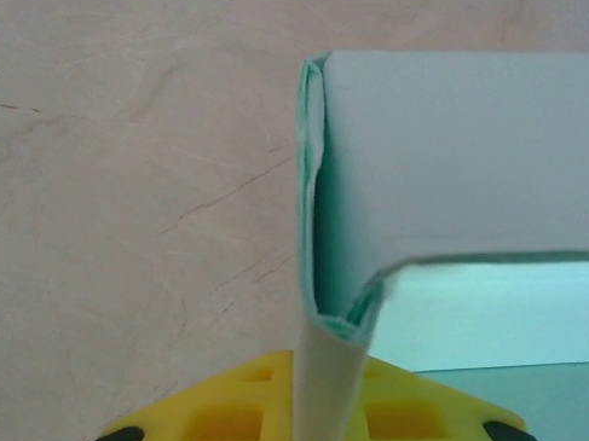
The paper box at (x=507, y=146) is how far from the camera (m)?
0.056 metres
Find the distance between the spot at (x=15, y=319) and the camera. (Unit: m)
0.126 metres
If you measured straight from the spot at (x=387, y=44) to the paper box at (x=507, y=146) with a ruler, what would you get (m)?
0.211 metres
